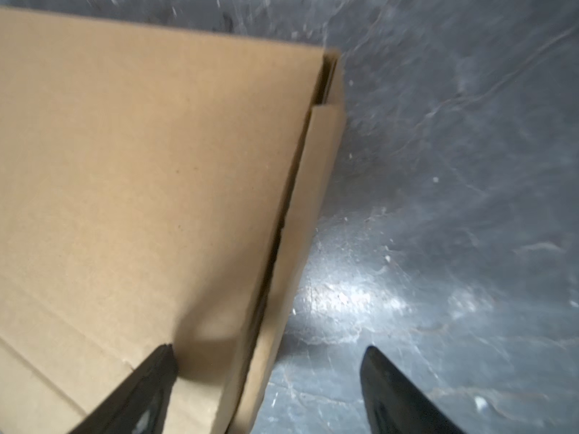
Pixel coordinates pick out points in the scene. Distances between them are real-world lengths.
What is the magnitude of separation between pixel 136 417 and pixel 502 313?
15.0cm

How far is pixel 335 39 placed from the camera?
0.12 metres

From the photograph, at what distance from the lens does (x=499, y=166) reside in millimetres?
110

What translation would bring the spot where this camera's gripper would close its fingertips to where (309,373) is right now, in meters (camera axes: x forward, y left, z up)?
(0.066, -0.022, -0.044)

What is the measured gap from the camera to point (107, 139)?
9.7cm

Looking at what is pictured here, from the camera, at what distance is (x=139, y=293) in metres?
0.09

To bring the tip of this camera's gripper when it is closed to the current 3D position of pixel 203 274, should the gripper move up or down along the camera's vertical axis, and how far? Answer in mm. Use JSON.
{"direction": "up", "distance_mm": 31}

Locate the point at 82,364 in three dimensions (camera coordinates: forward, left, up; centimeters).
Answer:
(10.1, 9.4, -6.2)

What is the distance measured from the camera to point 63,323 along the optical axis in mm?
104

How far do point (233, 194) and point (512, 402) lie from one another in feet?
0.53

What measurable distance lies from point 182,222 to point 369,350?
0.08 m

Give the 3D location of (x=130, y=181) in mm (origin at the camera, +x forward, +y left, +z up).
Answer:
(95, 66, 14)

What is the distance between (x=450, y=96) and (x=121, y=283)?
15.7 centimetres

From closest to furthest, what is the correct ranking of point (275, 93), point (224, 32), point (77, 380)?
point (275, 93) → point (77, 380) → point (224, 32)

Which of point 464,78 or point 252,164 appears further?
point 464,78

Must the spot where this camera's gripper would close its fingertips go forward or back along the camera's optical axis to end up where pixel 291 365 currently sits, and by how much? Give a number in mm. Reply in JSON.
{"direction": "forward", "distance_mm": 69}

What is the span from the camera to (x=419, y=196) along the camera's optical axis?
0.396 ft

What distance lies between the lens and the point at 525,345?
0.395ft

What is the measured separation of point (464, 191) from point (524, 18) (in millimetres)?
61

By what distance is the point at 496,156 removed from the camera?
110mm

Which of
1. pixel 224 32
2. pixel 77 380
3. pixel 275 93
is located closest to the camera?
pixel 275 93

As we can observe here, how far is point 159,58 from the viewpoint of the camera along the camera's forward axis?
0.302 feet

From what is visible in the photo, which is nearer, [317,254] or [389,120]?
[389,120]

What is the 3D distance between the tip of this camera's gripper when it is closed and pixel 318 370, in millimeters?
80

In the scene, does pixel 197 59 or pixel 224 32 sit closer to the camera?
pixel 197 59

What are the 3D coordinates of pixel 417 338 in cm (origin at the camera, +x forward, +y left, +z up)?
(13.4, -6.6, -6.0)

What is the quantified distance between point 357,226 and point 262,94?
0.08 meters
